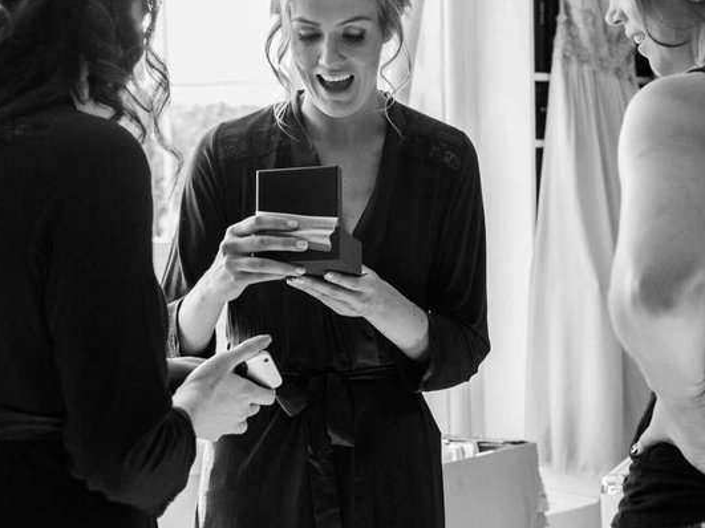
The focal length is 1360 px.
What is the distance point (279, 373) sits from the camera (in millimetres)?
1755

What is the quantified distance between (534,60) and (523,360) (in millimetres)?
892

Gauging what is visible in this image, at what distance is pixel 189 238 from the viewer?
1.92 metres

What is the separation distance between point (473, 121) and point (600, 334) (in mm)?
762

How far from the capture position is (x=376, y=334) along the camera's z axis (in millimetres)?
1880

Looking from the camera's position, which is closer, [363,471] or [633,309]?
[633,309]

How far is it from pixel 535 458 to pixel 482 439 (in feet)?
0.43

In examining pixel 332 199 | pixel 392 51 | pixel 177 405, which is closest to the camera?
pixel 177 405

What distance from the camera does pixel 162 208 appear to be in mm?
4348

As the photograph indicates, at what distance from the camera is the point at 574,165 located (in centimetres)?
393

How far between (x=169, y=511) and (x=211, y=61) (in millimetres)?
1414

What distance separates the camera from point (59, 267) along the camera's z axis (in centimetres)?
125

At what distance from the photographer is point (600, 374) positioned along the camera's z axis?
392 cm

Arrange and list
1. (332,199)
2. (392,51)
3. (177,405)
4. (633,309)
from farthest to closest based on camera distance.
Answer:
1. (392,51)
2. (332,199)
3. (177,405)
4. (633,309)

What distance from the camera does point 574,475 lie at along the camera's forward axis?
395 cm

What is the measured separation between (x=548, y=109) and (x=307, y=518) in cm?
238

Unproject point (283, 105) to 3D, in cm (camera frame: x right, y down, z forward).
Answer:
(-10, -23, 198)

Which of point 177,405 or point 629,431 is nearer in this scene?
point 177,405

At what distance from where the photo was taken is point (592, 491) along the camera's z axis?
3829 millimetres

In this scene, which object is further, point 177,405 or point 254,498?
point 254,498

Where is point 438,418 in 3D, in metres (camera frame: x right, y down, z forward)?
(0.26, 0.47, 4.12)

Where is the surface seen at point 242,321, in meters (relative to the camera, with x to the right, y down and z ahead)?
(-0.15, 0.08, 1.91)

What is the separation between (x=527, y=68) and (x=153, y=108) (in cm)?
262
